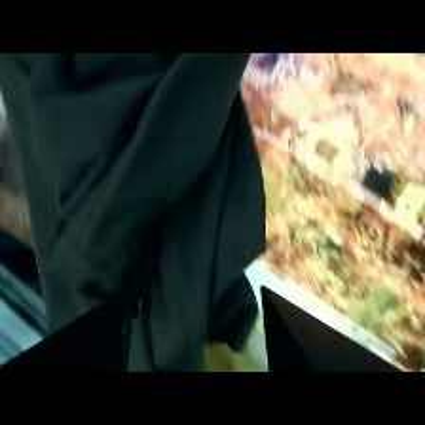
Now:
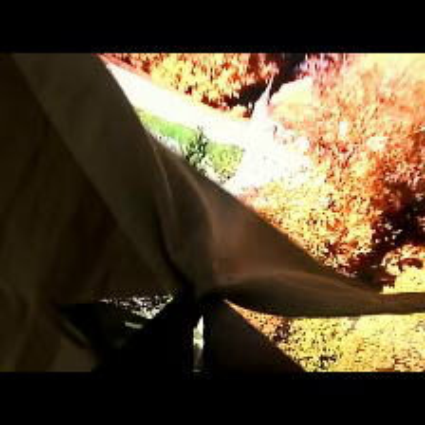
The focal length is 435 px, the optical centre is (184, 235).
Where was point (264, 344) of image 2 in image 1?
on the gripper
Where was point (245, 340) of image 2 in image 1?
on the gripper
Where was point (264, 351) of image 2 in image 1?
on the gripper
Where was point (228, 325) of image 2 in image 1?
on the gripper
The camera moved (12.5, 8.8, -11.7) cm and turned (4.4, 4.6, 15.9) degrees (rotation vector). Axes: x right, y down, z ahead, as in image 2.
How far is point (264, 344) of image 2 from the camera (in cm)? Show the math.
In image 1: it moves with the camera, so can't triangulate
Depth by eye ~ 11.5 cm
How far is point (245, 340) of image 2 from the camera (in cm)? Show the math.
In image 1: it moves with the camera, so can't triangulate
Depth by eye ~ 11.7 cm
